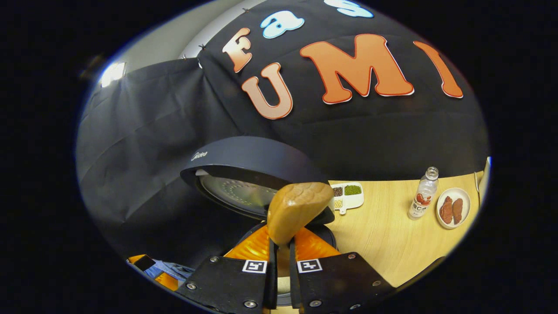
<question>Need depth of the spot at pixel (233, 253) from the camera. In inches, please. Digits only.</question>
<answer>3</answer>
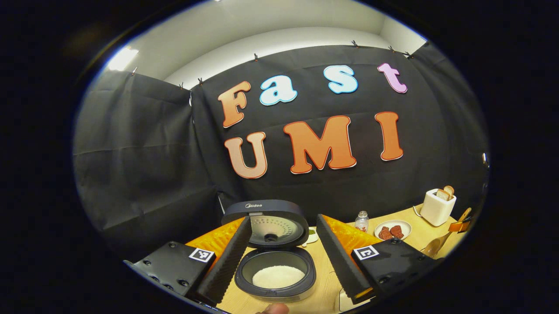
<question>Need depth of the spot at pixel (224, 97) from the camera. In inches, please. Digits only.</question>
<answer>35</answer>
